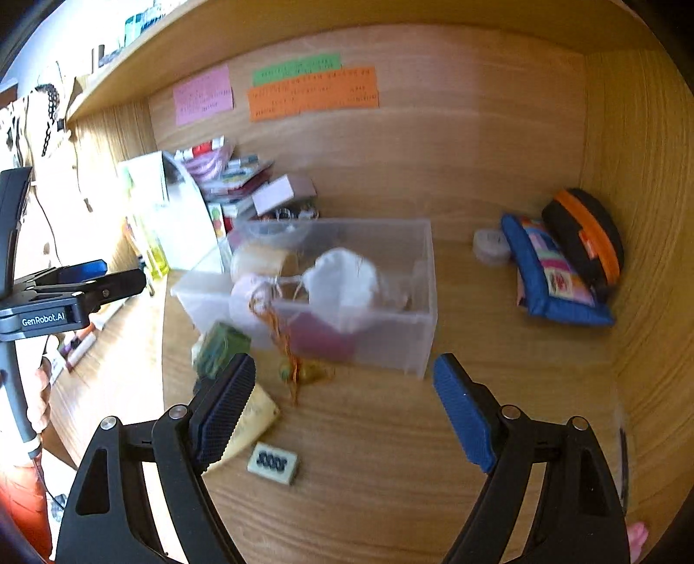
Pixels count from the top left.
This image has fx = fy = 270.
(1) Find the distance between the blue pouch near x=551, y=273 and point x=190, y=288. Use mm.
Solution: 391 millimeters
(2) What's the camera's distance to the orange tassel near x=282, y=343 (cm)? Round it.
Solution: 21 centimeters
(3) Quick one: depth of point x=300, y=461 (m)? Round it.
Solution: 0.17 meters
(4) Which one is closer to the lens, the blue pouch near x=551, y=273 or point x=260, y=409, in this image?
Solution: point x=260, y=409
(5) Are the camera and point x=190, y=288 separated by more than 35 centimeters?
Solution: no
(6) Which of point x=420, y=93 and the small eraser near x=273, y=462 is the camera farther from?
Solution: point x=420, y=93
